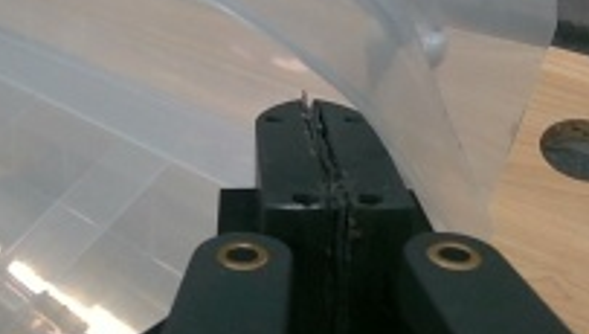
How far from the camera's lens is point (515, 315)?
2.62 inches

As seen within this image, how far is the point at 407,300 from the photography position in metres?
0.076

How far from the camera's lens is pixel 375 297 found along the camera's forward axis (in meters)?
0.087

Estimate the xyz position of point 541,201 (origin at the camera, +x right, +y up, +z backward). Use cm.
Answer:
(13.4, -1.8, -35.7)

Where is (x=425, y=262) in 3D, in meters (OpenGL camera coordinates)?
(0.015, -0.011, -0.075)

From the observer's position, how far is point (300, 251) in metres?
0.085

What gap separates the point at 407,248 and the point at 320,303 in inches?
0.63

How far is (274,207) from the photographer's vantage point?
84 mm

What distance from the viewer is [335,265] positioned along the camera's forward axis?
86mm

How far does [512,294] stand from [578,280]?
282 millimetres

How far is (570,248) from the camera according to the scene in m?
0.336

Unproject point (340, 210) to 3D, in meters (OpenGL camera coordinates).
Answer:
(0.006, -0.006, -0.085)

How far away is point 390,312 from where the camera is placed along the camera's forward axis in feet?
0.284

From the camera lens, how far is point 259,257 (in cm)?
7.6
